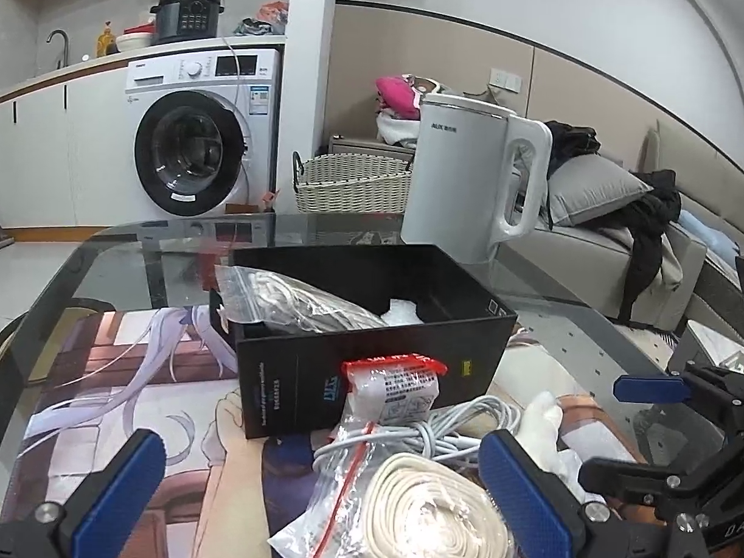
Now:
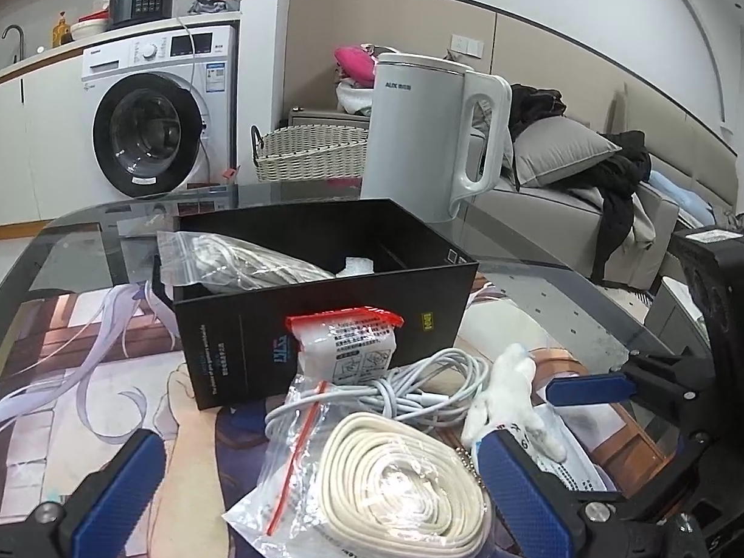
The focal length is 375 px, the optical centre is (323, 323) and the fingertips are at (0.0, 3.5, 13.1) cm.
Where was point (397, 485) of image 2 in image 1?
[433, 521]
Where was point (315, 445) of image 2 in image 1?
[361, 481]
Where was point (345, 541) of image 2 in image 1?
out of view
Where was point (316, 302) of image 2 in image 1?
[367, 346]
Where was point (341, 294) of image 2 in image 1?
[392, 341]
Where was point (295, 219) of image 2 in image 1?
[346, 261]
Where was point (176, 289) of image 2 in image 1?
[235, 325]
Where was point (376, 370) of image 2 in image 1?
[418, 413]
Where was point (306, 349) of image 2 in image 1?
[359, 392]
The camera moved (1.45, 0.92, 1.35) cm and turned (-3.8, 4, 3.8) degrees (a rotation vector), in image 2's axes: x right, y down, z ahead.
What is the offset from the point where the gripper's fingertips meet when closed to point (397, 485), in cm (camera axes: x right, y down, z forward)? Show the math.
In image 1: (433, 521)
Lens distortion: too large to triangulate
Depth by eye ≈ 14.9 cm
Right of the camera ≈ 3.2 cm
Down from the camera ≈ 7.0 cm
From the fingertips = (right, down, depth) − fingertips = (3.2, 7.0, 14.9) − (0.0, 3.5, 13.1) = (3.2, 3.5, 1.8) cm
Between the fingers? no
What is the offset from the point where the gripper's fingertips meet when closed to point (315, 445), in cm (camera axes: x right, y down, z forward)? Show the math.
In image 1: (361, 481)
Lens distortion: too large to triangulate
Depth by eye ≈ 15.4 cm
Right of the camera ≈ -0.3 cm
Down from the camera ≈ 5.2 cm
From the fingertips = (right, down, depth) − fingertips = (-0.3, 5.2, 15.4) − (0.0, 3.5, 13.1) = (-0.3, 1.7, 2.3) cm
Between the fingers? no
